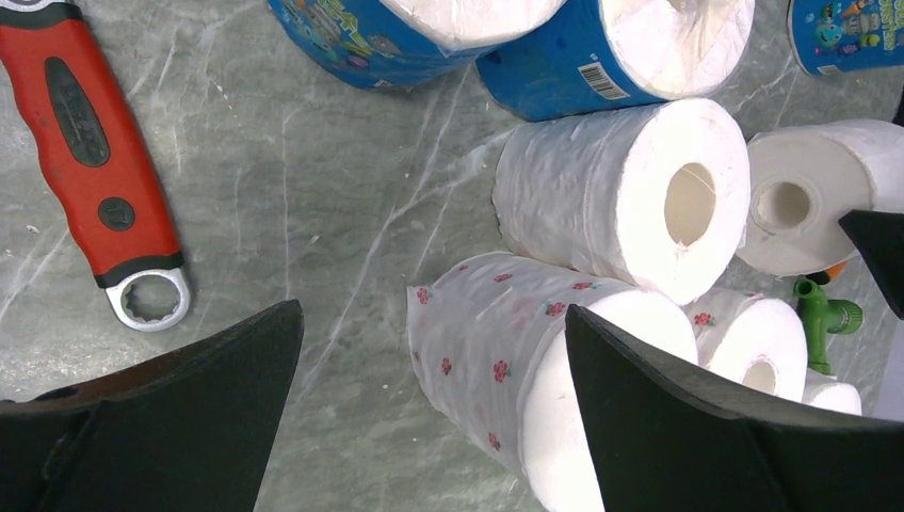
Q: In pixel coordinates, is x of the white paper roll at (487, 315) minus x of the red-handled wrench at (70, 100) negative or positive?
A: Positive.
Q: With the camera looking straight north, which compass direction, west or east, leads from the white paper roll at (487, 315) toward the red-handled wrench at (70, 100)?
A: West.
